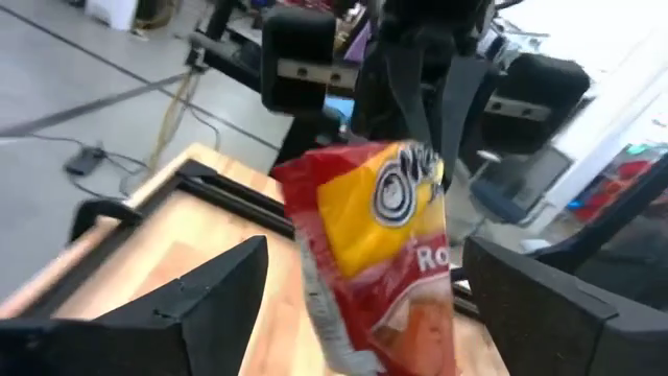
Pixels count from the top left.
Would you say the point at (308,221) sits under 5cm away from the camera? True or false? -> False.
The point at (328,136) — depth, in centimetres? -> 98.6
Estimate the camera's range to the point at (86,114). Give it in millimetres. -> 2114
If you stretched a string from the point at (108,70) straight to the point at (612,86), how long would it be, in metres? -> 4.919
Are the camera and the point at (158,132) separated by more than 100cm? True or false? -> True.
